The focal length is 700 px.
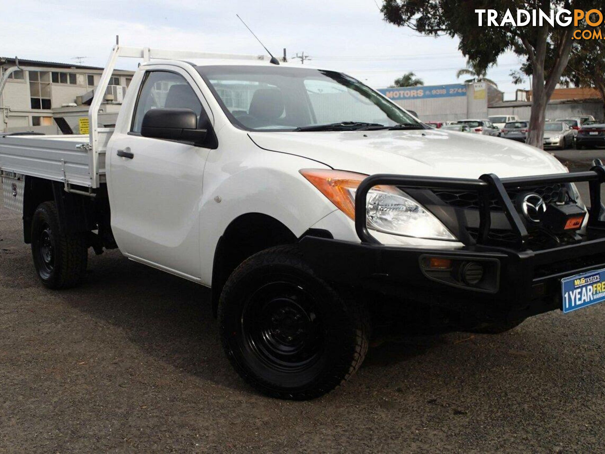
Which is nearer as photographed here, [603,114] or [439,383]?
[439,383]

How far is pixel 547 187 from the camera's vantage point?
3.57 meters

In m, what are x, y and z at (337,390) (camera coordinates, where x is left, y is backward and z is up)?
(-0.18, -3.63, -0.85)

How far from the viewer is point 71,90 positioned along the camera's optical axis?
49.6 m

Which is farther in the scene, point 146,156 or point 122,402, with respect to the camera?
point 146,156

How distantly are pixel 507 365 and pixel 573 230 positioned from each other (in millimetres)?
996

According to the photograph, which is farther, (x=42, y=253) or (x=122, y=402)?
(x=42, y=253)

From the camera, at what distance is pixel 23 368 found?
13.4ft

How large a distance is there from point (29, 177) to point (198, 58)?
75.3 inches

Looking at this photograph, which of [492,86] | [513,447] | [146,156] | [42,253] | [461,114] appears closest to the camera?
[513,447]

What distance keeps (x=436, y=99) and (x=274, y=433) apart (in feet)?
179

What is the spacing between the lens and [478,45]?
19.4 m

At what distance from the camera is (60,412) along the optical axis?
11.3 feet

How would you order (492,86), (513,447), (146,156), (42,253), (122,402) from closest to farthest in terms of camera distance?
1. (513,447)
2. (122,402)
3. (146,156)
4. (42,253)
5. (492,86)

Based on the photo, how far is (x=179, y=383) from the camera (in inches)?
150

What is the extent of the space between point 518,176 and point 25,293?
4340mm

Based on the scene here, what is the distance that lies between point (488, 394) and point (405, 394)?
0.43 m

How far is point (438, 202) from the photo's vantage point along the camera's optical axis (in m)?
3.18

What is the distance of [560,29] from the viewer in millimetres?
19736

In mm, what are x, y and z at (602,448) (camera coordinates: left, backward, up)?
(-1296, -3001, -953)

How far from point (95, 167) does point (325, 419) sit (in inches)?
109

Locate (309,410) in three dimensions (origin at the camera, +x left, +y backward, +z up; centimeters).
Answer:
(-3, -342, -90)

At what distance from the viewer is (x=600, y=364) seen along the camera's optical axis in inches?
159
